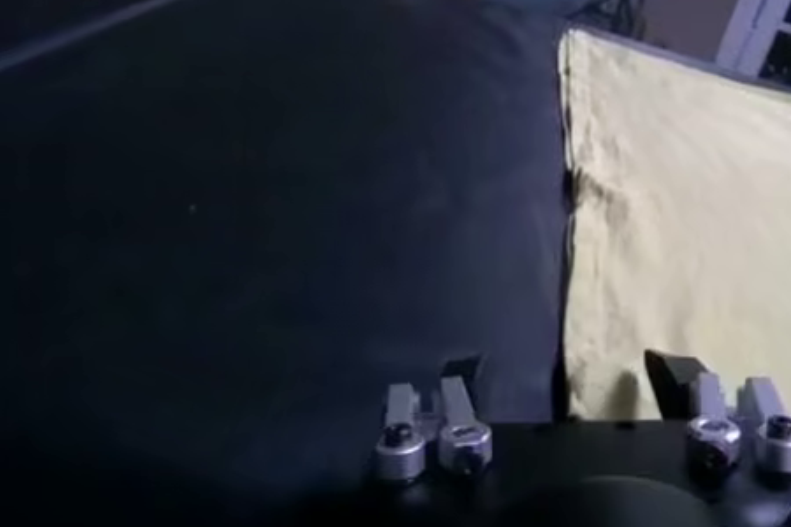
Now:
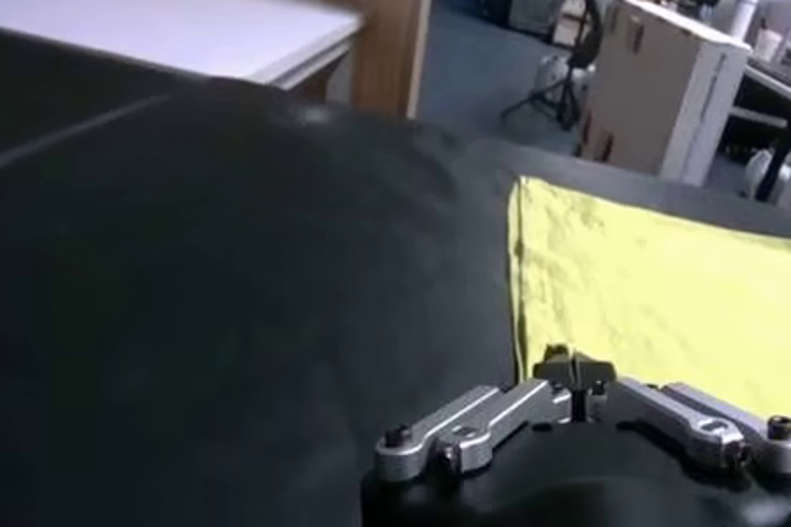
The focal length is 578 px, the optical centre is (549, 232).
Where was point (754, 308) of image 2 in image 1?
[767, 159]
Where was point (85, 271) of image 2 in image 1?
[249, 75]
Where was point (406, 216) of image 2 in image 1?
[479, 65]
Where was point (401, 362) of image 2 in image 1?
[479, 155]
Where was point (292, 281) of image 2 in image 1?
[395, 98]
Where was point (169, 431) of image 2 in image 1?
[326, 170]
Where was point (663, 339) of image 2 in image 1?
[684, 168]
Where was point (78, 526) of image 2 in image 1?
[283, 207]
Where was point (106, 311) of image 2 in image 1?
[269, 100]
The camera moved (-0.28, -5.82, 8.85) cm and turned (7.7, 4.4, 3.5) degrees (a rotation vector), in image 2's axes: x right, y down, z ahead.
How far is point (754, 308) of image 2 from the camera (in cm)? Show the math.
Match in image 1: (767, 159)
Lens distortion: small
Without the rotation = (767, 159) rotated by (-7.7, -4.4, -3.5) degrees = (714, 227)
Disparity in y = 227 - 308 = -81 px
Pixels from centre = 227 - 232 = -5 px
Depth = (focal length * move down - pixels from centre * move ahead) / disparity = (578 * (-5.82) - (-5) * 8.85) / (-81) = (-3363.96 - (-44.25)) / (-81) = -3319.71 / (-81) = 41.0 cm
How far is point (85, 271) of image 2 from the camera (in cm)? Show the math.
Match in image 1: (249, 75)
Lens distortion: small
Without the rotation = (249, 75) rotated by (-7.7, -4.4, -3.5) degrees = (192, 171)
Disparity in x = 192 - 85 = 107 px
Pixels from centre = 192 - 549 = -357 px
Depth = (focal length * move right - pixels from centre * move ahead) / disparity = (578 * (-0.28) - (-357) * 8.85) / 107 = (-161.84 - (-3159.45)) / 107 = 2997.61 / 107 = 28.0 cm
